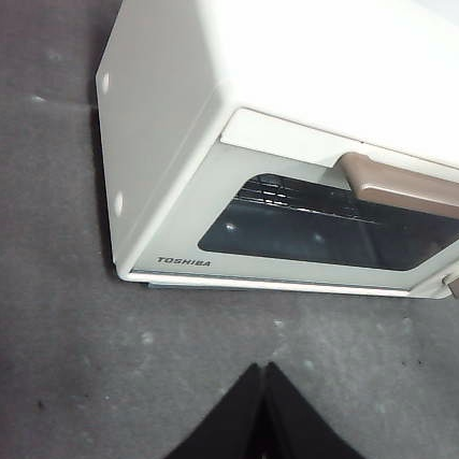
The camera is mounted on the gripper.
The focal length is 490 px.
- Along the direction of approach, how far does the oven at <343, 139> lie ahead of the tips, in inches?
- Around 6.5 in forward.
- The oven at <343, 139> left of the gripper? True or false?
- false
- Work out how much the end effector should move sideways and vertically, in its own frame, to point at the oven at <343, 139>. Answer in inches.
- You'd move 1.6 in right and 1.5 in up.
